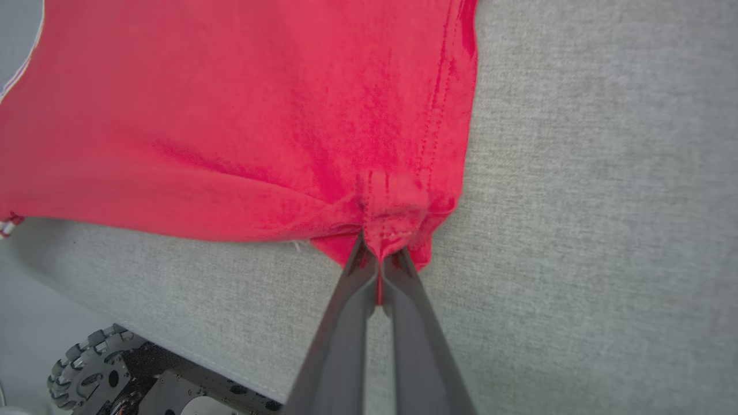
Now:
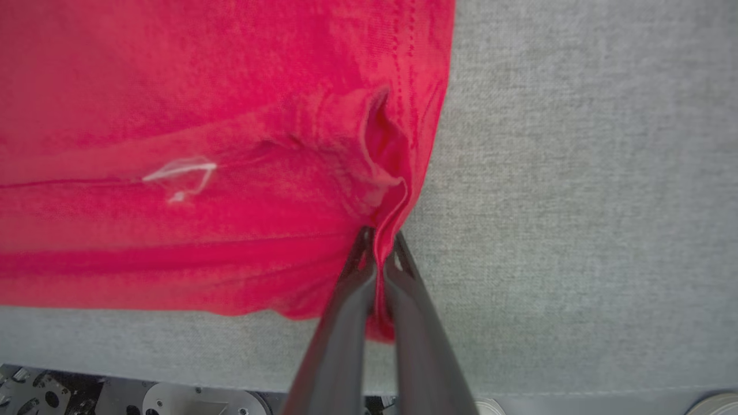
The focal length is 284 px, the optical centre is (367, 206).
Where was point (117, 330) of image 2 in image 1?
[238, 313]
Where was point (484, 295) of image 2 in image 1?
[567, 363]
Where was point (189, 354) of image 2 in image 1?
[286, 350]
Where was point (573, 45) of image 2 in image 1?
[669, 153]
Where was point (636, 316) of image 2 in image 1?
out of view
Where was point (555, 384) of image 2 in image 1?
out of view
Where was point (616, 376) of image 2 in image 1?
out of view
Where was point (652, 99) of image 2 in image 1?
out of view
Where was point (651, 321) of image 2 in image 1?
out of view
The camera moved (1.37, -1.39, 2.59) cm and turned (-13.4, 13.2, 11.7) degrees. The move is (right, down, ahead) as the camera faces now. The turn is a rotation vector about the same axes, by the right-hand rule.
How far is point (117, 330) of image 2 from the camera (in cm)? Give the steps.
Match in image 1: (238, 313)
Lens distortion: too large to triangulate
Estimated depth ≈ 11.8 cm
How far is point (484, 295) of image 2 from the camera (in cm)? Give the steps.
Match in image 1: (567, 363)
Lens distortion: small
Corrected for the turn = (567, 363) rotated by (13.4, -13.2, -11.7) degrees = (487, 244)
Shift in y = 244 - 295 = -51 px
Pixels from centre = 244 - 206 = 38 px
Depth = (focal length * move down - pixels from centre * move ahead) / shift = (284 * (-1.39) - 38 * 2.59) / (-51) = (-394.76 - 98.42) / (-51) = -493.18 / (-51) = 9.7 cm
